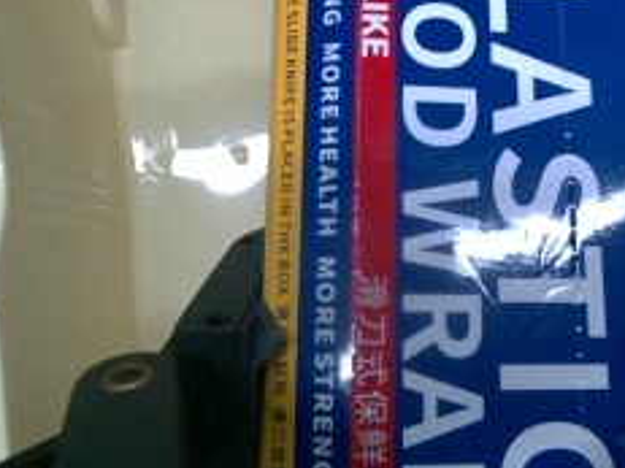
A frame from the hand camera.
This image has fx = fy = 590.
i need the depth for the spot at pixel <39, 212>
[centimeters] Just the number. 25.1
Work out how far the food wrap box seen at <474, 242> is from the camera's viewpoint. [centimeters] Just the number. 8.0
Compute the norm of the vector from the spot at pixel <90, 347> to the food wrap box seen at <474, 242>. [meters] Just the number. 0.248
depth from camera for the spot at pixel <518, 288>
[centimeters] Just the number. 7.8
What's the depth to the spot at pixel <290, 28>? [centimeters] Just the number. 8.7
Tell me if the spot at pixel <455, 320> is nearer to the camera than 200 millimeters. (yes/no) Yes
